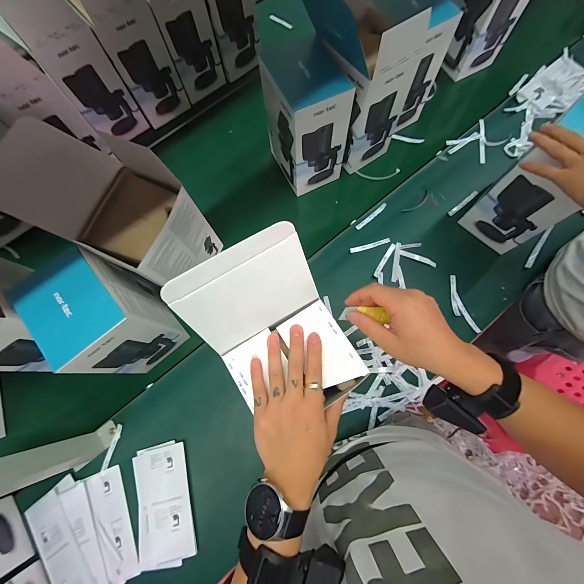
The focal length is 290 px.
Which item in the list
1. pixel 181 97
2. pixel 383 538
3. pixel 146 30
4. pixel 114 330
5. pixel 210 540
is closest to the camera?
pixel 383 538

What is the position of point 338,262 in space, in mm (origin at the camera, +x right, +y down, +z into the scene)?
(101, -64, 635)

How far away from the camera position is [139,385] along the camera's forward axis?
79.4 cm

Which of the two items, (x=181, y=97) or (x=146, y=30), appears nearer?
(x=146, y=30)

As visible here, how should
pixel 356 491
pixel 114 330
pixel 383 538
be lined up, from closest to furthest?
pixel 383 538 < pixel 356 491 < pixel 114 330

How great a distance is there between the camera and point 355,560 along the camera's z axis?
266 mm

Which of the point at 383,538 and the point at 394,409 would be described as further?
the point at 394,409

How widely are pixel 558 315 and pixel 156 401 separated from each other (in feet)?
2.57

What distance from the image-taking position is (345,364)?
359 mm

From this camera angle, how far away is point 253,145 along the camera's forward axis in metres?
0.78

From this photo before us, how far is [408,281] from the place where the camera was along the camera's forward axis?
0.61m

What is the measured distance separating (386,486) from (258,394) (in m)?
0.18

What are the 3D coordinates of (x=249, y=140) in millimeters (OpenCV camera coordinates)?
(-113, -406, 777)

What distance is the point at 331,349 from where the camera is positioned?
36.6 centimetres

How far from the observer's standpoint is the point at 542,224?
50.6cm

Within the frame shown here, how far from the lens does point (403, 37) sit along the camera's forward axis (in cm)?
43.9

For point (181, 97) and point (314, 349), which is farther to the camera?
point (181, 97)

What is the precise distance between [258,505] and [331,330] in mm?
201

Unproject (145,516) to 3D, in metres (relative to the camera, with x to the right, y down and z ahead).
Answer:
(-0.263, 0.402, 0.519)

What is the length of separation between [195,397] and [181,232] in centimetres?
32.4

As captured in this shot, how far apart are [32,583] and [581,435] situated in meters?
0.82

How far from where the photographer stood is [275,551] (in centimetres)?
27.3

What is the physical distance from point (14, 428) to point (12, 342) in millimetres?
300
